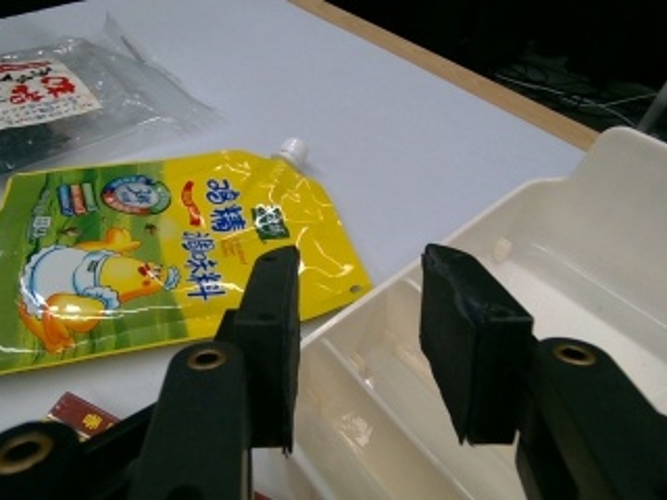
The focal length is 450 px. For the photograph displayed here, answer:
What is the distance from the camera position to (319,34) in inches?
19.75

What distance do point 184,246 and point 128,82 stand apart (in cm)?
20.9

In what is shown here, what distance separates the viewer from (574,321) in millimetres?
263

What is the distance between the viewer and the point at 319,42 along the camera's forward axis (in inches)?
19.23

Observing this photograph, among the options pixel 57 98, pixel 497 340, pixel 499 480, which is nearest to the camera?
pixel 497 340

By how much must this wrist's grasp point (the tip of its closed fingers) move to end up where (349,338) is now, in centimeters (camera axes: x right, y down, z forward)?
(0.1, 3.4, 9.3)

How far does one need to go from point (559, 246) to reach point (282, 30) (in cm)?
38.3

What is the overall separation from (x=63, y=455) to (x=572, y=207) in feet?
0.923

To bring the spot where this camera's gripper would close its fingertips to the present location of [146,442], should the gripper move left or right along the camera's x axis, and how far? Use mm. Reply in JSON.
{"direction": "left", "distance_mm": 28}

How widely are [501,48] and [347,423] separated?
1.961 metres

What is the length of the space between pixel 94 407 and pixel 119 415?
24 millimetres

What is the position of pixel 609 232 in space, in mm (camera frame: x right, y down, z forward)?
(156, -10, 259)

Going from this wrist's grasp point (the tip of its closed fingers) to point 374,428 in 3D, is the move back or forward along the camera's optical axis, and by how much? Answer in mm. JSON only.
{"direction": "forward", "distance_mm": 61}

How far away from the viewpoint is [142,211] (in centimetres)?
28.0

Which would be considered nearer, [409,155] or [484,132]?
[409,155]

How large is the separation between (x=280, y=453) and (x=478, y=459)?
0.091m

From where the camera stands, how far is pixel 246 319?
0.073 m

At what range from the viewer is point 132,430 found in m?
0.063

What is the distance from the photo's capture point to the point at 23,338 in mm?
216

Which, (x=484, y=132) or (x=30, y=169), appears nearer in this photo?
(x=30, y=169)

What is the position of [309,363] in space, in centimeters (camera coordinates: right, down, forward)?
(-1.0, 4.7, 18.7)

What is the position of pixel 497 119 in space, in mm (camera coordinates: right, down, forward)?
(145, -116, 405)

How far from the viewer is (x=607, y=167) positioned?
24.5 centimetres

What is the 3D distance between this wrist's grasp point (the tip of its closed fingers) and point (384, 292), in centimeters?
9.6

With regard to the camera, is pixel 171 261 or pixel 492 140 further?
pixel 492 140

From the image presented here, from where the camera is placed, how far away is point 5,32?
458 millimetres

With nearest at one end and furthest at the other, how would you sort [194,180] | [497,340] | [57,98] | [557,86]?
[497,340]
[194,180]
[57,98]
[557,86]
